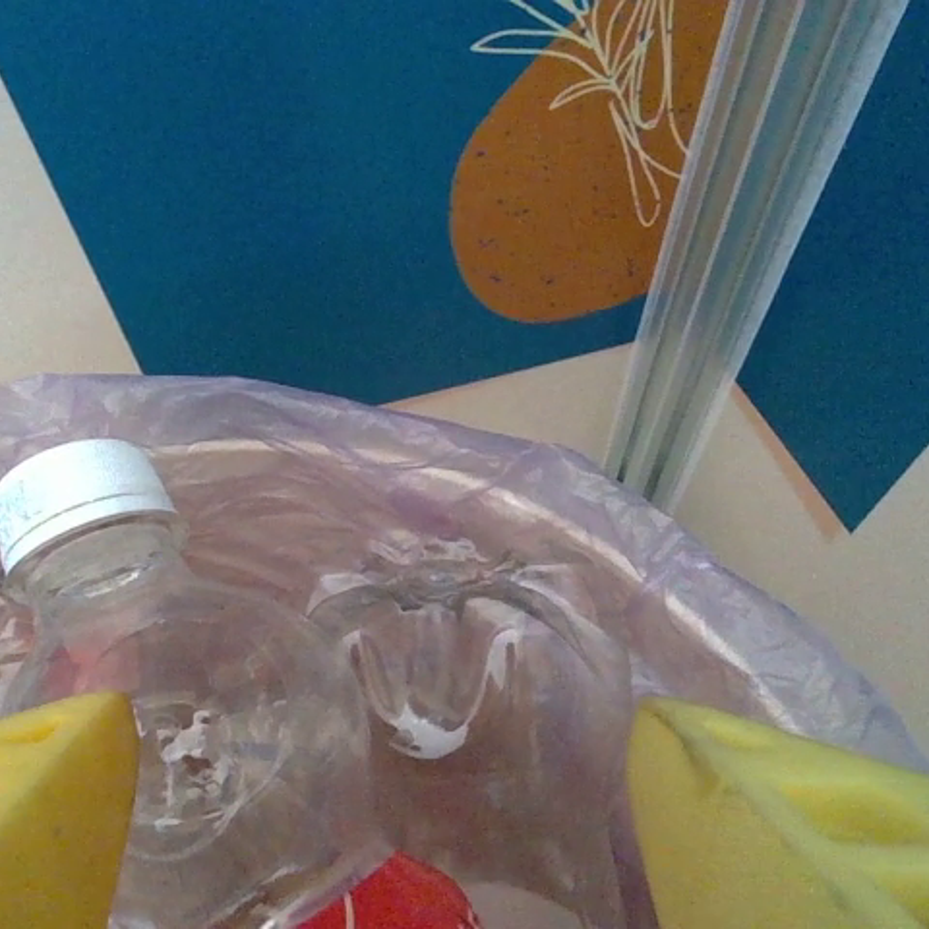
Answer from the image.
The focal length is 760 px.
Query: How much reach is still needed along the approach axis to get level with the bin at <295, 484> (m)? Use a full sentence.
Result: For the fingertips to be even with the bin at <295, 484>, the arm must advance 0.092 meters.
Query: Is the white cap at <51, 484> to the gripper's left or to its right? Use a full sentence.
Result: Relative to the end effector, the white cap at <51, 484> falls on the left.
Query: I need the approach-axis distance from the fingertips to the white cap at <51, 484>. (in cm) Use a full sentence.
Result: The forward distance from the fingertips along the gripper's axis to the white cap at <51, 484> is 4.3 centimeters.
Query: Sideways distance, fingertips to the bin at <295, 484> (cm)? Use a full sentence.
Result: With respect to the gripper tips, the lateral displacement of the bin at <295, 484> is 2.2 centimeters left.
